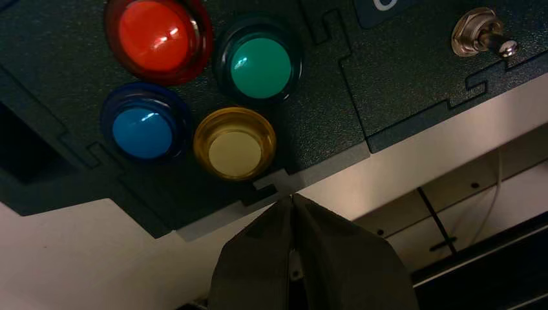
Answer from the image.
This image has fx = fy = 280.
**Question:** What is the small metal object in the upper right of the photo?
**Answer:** A toggle switch

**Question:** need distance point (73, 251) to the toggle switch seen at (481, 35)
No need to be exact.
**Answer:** 33 cm

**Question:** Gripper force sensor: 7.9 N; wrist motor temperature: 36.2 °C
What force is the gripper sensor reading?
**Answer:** The gripper force sensor reads 7.9 N.

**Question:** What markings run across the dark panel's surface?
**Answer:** The dark panel has thin, angular, stepped lines across it.

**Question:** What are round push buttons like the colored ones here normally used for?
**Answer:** They are pressed to trigger an action or send a signal to a machine.

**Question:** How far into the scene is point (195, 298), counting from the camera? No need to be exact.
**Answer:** 31 cm

